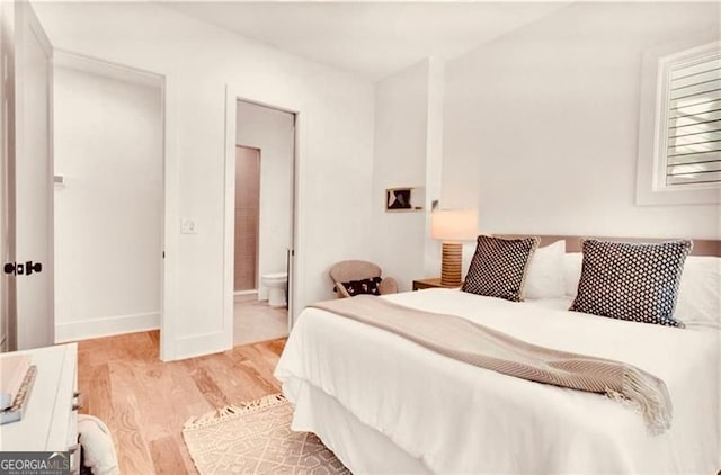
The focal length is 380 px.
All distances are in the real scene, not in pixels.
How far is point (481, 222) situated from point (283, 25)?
2395mm

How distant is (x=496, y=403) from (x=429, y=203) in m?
2.76

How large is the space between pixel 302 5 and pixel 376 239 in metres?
2.33

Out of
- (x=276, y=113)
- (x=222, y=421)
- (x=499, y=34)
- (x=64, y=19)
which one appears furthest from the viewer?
(x=276, y=113)

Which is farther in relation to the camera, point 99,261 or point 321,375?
point 99,261

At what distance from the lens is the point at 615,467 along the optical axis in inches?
34.8

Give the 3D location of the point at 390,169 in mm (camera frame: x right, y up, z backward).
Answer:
(323, 737, -4121)

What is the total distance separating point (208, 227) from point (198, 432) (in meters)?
1.74

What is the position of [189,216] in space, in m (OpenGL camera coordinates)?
(-1.42, 0.17, -3.18)

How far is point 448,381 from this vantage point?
48.6 inches

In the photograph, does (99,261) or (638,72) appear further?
(99,261)

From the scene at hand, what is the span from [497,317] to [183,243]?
253cm

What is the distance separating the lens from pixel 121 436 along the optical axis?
1.99 metres

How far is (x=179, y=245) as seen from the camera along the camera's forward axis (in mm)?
3145

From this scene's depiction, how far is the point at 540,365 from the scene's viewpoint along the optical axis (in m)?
1.19

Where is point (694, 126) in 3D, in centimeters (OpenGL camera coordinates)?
(198, 66, -226)

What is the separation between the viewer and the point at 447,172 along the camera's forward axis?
3.73 metres

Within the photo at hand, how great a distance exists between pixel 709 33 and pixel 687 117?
0.47m

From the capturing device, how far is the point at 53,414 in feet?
2.87

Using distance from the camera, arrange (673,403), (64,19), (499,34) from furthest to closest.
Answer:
(499,34)
(64,19)
(673,403)

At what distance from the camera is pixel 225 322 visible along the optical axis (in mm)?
3404

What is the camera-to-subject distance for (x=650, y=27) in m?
2.40
